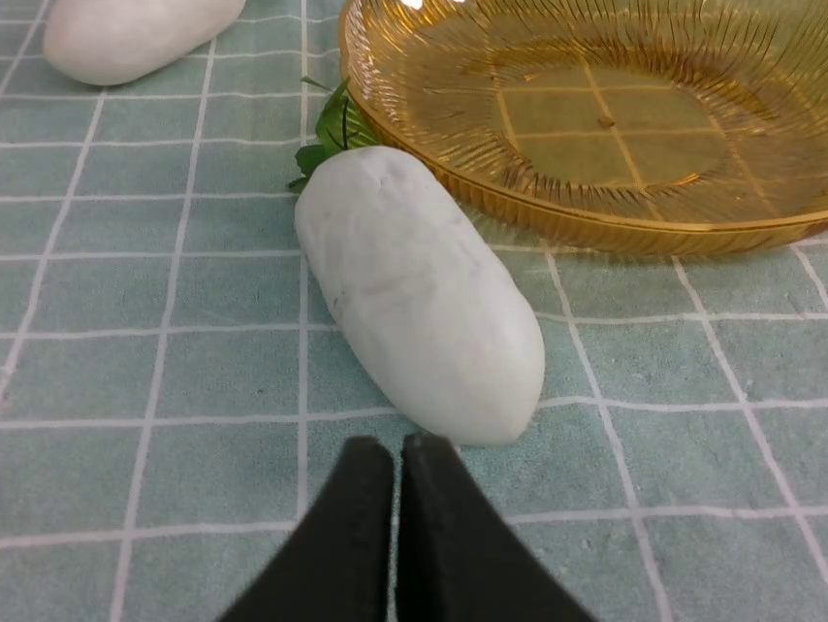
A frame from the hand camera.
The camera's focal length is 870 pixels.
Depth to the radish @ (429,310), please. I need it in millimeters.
Around 247 mm.
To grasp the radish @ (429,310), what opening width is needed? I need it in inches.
2.0 in, roughly.
